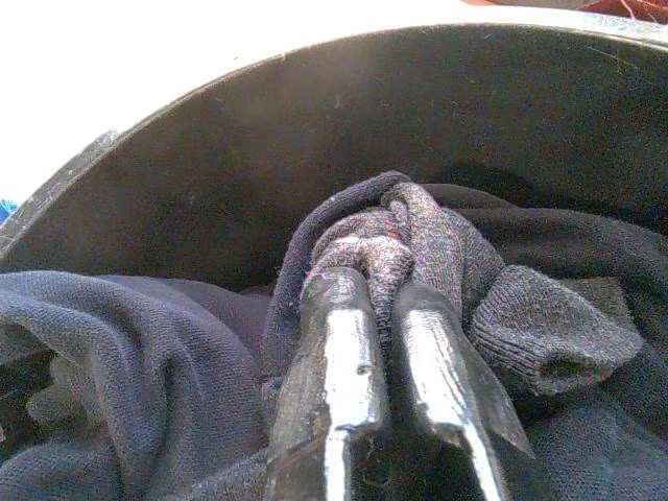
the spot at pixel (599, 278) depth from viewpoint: 4.7 in
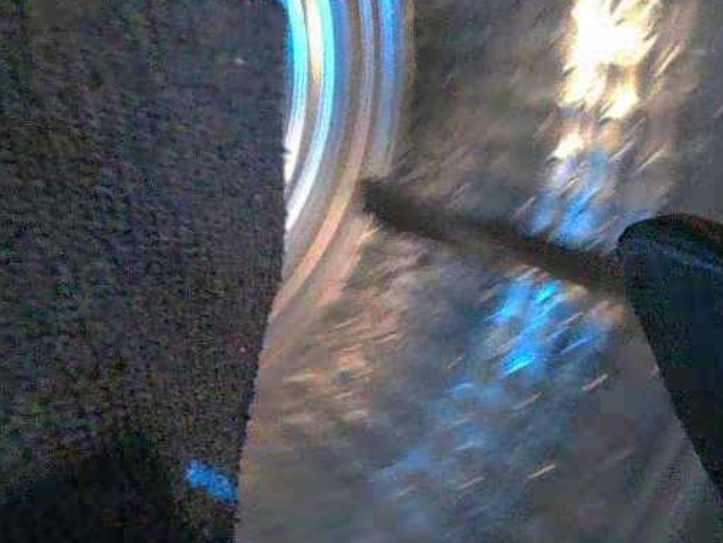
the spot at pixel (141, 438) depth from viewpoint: 2.7 in
